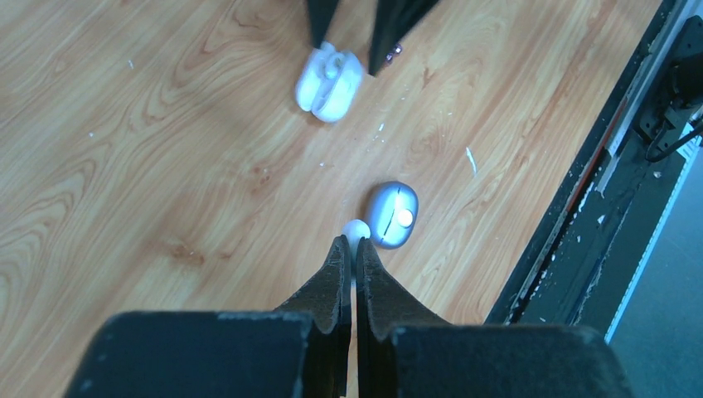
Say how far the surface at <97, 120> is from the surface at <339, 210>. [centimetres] 21 centimetres
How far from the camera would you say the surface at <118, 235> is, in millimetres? 282 millimetres
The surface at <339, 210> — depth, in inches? 13 inches
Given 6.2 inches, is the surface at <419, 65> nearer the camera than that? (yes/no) No
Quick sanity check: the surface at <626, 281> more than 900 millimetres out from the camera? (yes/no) No
